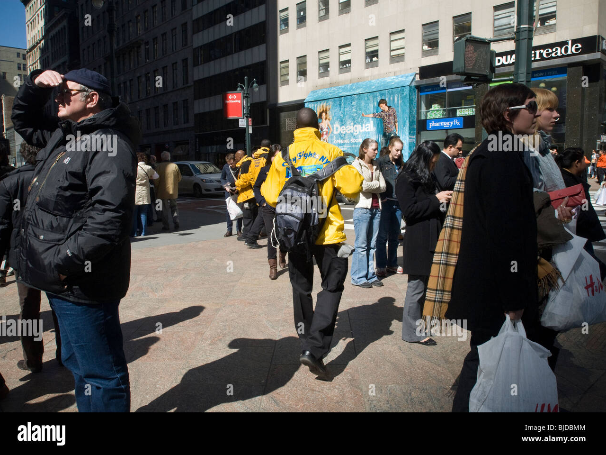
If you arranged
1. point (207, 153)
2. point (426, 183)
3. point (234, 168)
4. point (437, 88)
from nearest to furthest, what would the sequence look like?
point (426, 183) < point (234, 168) < point (437, 88) < point (207, 153)

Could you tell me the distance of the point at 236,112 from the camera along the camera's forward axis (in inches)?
961

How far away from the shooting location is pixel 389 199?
7.12 meters

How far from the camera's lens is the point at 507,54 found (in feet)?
72.6

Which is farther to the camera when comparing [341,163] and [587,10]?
[587,10]

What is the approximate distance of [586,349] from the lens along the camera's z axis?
420 cm

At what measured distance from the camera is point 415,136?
2364 cm

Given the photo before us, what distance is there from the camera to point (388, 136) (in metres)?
22.2

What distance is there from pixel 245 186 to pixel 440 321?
6.55m

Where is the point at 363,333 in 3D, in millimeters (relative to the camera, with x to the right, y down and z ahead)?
(557, 981, 4642)

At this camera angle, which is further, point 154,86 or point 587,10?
point 154,86

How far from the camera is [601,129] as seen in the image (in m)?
22.2

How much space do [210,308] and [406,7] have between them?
24667mm

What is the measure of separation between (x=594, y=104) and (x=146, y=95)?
42.0m

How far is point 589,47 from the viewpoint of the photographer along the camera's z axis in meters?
20.3

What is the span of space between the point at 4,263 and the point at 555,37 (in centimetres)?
2250

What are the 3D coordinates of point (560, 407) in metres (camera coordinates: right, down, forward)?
(1.63, 1.13, 3.18)

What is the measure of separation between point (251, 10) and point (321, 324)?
122ft

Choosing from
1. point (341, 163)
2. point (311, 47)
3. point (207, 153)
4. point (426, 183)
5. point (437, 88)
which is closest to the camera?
point (341, 163)

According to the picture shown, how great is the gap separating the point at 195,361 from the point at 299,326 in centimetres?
89

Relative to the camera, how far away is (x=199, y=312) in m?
5.38

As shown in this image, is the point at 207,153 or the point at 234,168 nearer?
the point at 234,168

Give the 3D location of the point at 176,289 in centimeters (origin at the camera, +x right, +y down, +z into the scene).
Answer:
(-160, 79, 637)
